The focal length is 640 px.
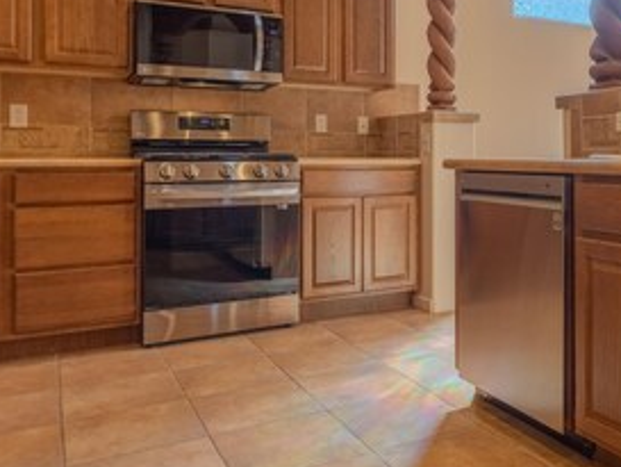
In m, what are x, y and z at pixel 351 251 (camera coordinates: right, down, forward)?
(0.27, 0.10, 3.84)

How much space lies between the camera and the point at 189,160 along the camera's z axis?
352 centimetres

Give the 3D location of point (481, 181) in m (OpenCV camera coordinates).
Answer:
(0.62, -0.19, 2.23)

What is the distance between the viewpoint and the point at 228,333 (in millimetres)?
3692

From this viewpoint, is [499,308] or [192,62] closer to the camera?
[499,308]

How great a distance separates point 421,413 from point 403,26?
9.41ft

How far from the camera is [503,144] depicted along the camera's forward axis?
4.91m

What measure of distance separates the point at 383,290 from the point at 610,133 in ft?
6.22

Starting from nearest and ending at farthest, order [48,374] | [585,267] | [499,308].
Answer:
[585,267] → [499,308] → [48,374]

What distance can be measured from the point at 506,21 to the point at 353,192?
2198 millimetres

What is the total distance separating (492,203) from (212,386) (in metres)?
1.44

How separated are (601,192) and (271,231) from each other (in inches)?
88.4

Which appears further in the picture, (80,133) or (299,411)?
(80,133)

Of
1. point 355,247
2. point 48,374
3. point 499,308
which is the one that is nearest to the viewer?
point 499,308

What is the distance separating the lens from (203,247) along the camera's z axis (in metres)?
3.59

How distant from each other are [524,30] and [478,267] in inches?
132

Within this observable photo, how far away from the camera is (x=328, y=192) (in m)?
3.75

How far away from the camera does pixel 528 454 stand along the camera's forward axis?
6.56 ft

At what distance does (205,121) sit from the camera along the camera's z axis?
4000 millimetres

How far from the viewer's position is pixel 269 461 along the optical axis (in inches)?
84.9

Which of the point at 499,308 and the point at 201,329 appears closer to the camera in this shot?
the point at 499,308

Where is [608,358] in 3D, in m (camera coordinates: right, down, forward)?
(0.84, 0.36, 1.70)

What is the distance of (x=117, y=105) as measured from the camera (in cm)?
401
